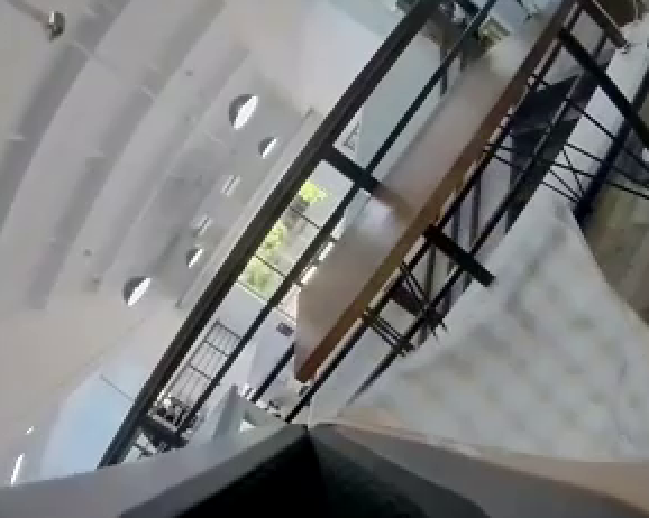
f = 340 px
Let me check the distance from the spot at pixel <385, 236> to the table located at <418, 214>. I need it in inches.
I'd say 5 inches.
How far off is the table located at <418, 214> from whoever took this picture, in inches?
The camera is 24 inches from the table located at <418, 214>.
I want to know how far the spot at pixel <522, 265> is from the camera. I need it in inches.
The spot at pixel <522, 265> sits about 50 inches away.
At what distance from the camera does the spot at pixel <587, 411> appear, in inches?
29 inches from the camera.
